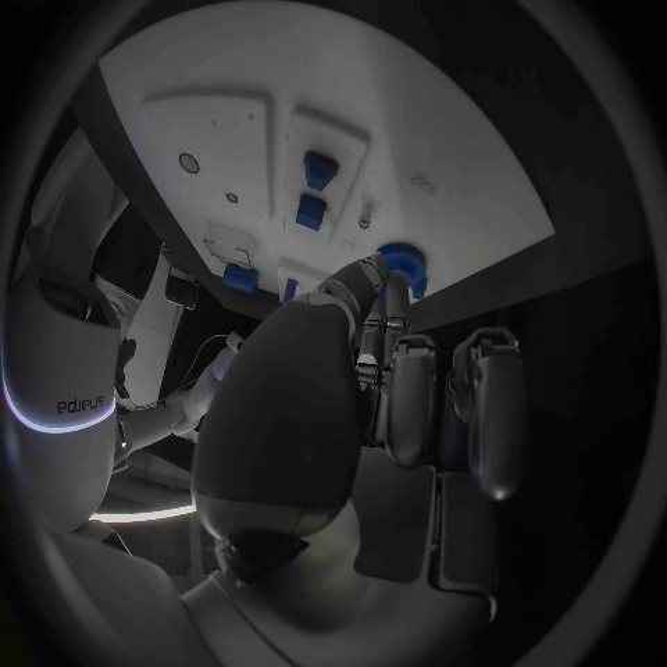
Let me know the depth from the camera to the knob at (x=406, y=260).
About 18.4cm
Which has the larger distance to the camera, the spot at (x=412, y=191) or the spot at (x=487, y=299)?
The spot at (x=487, y=299)
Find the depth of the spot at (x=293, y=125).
About 8.9cm
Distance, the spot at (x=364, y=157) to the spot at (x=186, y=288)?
About 174.0cm
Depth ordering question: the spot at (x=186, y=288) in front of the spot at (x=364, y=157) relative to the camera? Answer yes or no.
No
